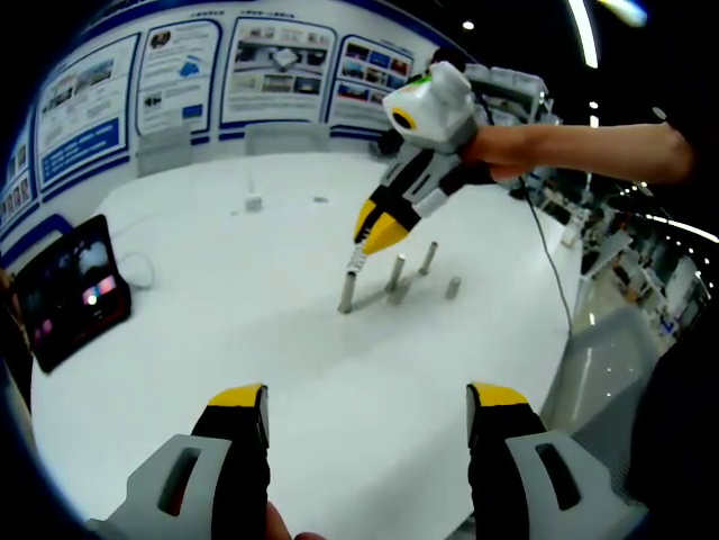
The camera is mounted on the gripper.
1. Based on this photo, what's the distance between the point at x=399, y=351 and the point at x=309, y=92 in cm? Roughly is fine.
230 cm.
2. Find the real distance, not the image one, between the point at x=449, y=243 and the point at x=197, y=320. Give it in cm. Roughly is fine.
49 cm.
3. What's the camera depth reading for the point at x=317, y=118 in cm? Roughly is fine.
189 cm.
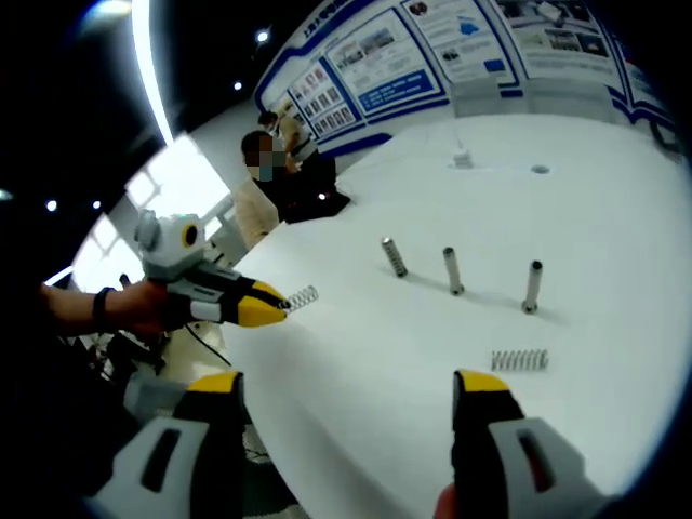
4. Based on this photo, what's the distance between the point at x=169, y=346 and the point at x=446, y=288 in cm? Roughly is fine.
388 cm.
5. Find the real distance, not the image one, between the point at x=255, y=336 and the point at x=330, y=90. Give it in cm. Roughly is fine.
314 cm.
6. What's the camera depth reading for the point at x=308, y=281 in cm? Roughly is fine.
38 cm.
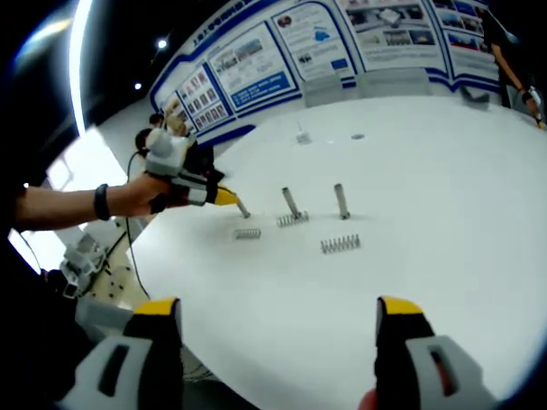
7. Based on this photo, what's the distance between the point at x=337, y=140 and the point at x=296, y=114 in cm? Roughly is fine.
60 cm.
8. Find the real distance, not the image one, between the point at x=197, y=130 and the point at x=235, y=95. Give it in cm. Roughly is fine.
133 cm.
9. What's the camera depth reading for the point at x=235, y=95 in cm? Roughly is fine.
248 cm.
